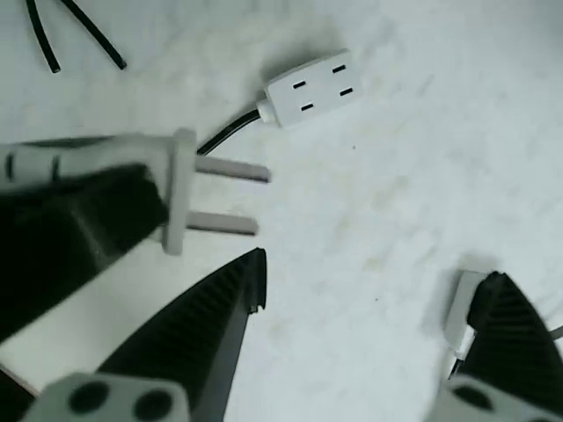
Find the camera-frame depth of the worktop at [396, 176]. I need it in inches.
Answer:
9.6 inches
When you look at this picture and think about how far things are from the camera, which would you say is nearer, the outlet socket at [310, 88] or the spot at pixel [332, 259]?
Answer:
the outlet socket at [310, 88]
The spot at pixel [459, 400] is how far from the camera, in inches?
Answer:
2.9 inches
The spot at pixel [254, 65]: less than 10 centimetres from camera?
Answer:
no
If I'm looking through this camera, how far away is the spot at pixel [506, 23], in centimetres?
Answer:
22.8 centimetres
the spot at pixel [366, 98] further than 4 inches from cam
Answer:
yes
